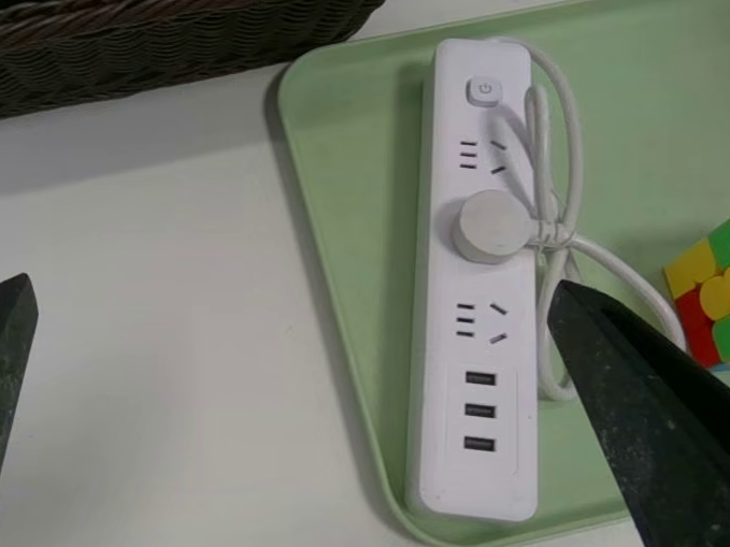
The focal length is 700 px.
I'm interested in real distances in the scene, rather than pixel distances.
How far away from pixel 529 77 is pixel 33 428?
297mm

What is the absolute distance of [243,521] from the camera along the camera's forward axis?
0.977 ft

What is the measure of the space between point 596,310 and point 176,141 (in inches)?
11.70

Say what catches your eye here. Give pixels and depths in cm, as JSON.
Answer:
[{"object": "power strip", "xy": [482, 292], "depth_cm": 32.0}]

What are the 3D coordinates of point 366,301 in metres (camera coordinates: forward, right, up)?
(0.346, -0.001, -0.014)

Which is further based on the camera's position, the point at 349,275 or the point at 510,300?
the point at 349,275

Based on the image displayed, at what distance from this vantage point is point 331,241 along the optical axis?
1.169ft

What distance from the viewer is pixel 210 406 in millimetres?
316

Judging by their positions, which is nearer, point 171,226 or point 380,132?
point 171,226

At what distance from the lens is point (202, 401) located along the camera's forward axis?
317 millimetres

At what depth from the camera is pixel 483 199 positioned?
0.321 metres

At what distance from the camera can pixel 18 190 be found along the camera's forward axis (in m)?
0.347

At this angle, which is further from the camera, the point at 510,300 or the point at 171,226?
the point at 171,226

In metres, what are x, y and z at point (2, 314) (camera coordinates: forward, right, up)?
(0.100, -0.056, -0.006)

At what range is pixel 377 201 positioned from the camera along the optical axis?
0.369 m

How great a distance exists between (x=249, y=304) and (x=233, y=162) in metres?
0.082

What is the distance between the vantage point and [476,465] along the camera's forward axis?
0.290 meters

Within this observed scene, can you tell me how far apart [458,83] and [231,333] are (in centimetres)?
16.8
